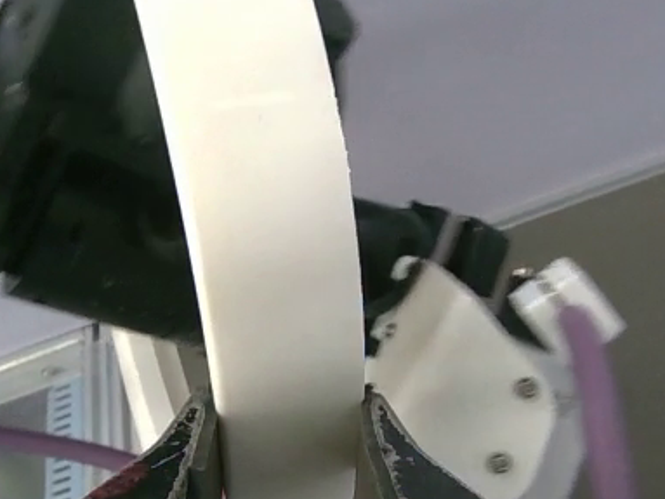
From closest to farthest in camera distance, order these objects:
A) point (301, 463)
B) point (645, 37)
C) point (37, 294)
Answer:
point (301, 463) < point (37, 294) < point (645, 37)

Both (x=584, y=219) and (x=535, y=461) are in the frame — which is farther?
(x=584, y=219)

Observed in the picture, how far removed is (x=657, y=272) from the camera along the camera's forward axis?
1.839 ft

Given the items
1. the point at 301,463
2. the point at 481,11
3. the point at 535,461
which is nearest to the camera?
the point at 301,463

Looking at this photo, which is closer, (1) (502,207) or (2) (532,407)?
(2) (532,407)

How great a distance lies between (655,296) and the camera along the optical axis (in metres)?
0.548

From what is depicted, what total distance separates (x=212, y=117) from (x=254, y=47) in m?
0.014

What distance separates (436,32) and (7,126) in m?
0.417

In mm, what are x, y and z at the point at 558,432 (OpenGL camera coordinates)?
(55, -45, -165)

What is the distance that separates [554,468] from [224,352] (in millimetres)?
95

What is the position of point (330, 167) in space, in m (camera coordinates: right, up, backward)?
(0.000, 0.014, -0.117)

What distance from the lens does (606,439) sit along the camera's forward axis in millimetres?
164

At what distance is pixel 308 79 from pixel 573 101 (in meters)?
0.532

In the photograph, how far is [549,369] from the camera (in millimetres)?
165

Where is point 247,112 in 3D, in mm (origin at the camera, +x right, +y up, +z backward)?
(-14, 22, -112)

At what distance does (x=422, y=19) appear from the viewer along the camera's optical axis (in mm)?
508

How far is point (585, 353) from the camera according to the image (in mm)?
156

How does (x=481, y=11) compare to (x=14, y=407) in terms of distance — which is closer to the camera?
(x=481, y=11)

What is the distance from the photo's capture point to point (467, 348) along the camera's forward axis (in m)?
0.169

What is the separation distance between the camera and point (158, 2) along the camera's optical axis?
10.9 centimetres

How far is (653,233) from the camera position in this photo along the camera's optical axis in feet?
1.916

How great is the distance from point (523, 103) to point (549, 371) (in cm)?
45.8

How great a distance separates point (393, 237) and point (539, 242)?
0.422 meters
